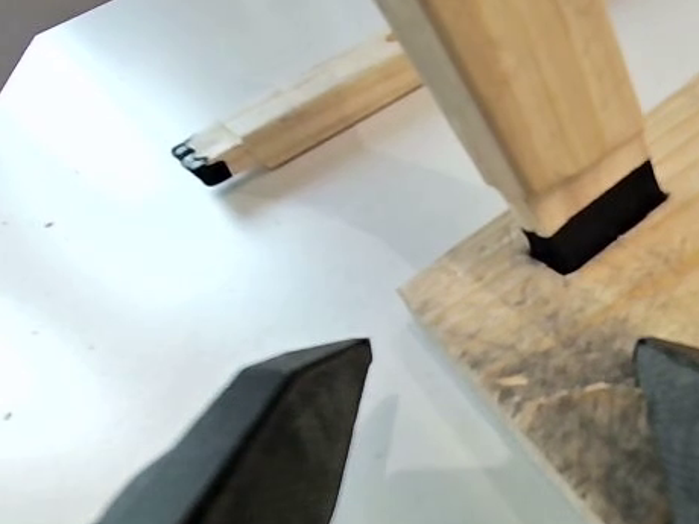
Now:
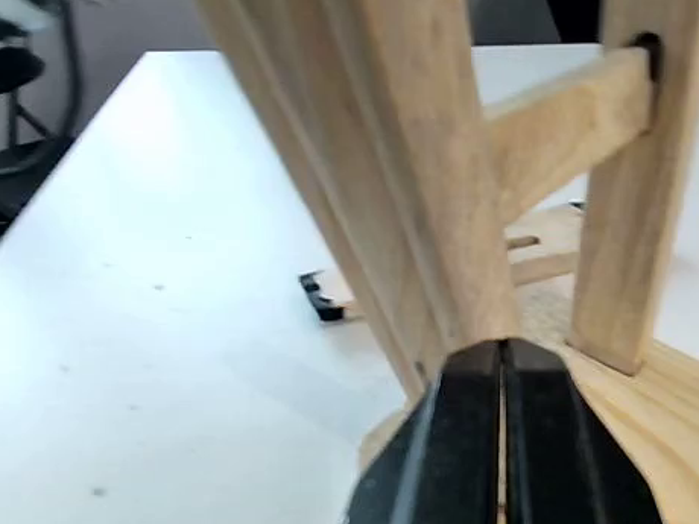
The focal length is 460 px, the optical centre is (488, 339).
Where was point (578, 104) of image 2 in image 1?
out of view
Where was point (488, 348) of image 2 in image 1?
on the gripper
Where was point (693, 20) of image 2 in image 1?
out of view
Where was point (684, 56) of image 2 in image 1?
out of view
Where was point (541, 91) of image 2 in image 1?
out of view
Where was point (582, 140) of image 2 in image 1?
out of view
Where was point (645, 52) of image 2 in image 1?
out of view
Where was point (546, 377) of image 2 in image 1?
on the gripper
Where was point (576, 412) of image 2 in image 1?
on the gripper
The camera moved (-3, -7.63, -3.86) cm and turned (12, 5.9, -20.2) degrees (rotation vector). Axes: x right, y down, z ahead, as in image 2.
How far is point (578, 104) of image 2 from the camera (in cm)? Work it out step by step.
In image 1: out of view, so can't triangulate
Depth ≈ 12.7 cm
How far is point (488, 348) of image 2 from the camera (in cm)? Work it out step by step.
In image 1: it moves with the camera, so can't triangulate
Depth ≈ 9.4 cm
